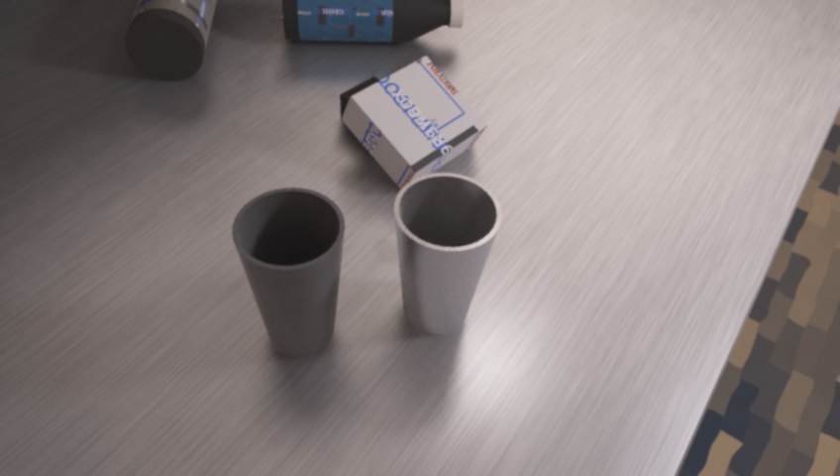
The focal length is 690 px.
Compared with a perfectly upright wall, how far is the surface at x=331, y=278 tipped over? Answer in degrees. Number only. 6
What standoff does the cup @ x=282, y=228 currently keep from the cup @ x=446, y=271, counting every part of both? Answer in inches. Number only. 1.2
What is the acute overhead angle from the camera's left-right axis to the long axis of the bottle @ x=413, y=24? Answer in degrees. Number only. 3
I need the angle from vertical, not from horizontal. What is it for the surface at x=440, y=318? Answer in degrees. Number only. 6
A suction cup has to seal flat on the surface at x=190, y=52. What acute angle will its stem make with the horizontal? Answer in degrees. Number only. 0
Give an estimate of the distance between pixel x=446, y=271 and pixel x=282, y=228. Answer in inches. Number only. 4.3
